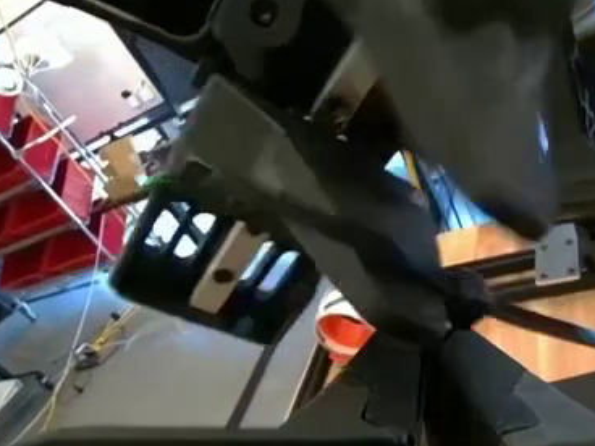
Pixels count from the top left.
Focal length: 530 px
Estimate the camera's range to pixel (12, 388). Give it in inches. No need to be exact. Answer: 130 in
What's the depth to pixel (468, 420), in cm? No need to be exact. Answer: 7 cm
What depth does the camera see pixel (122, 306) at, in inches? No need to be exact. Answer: 152 in
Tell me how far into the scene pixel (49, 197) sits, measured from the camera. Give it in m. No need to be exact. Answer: 3.75 m
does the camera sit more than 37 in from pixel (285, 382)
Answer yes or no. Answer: yes
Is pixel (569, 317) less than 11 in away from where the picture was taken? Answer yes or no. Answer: no
